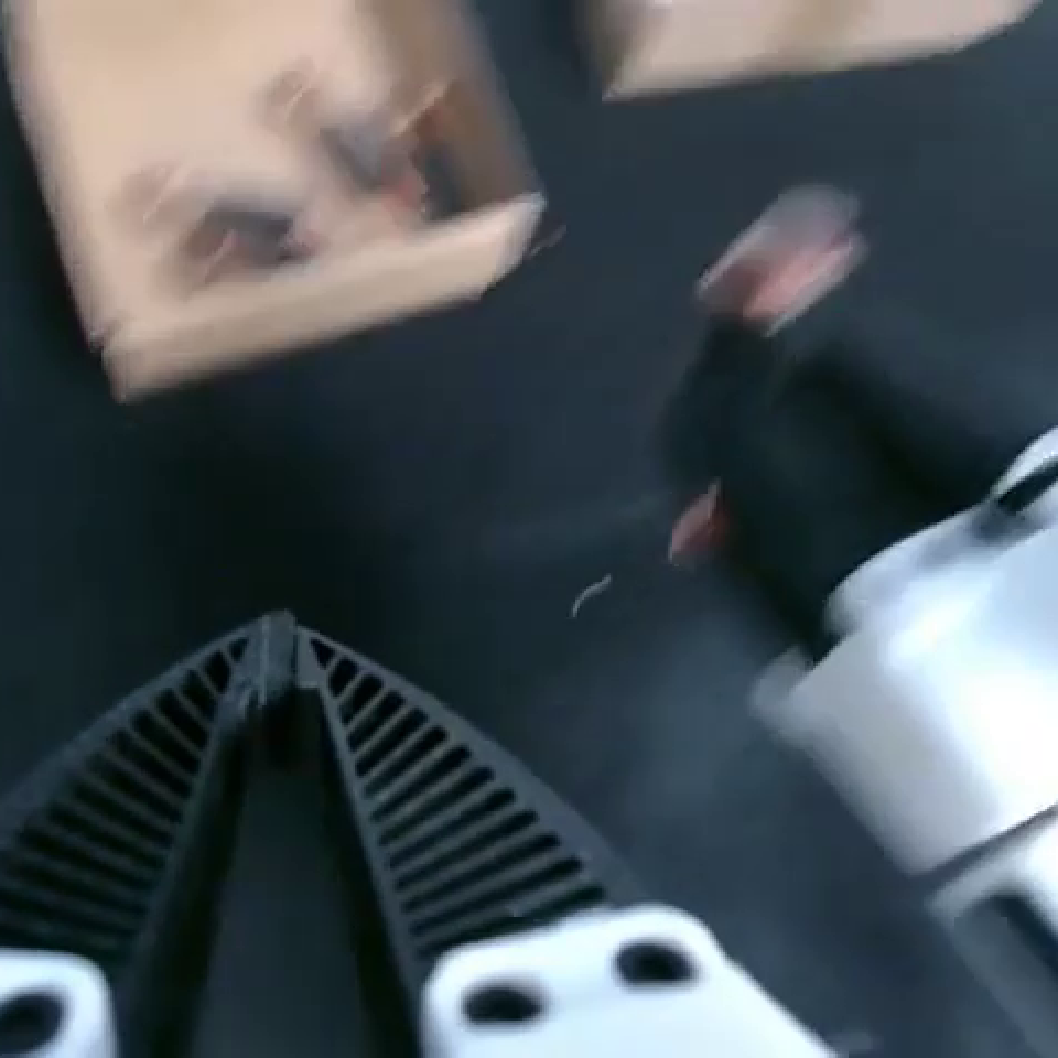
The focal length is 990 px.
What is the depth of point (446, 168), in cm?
41.2
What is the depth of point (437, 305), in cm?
39.5
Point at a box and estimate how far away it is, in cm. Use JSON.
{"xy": [327, 309], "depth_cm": 36.6}
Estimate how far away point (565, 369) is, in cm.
39.4
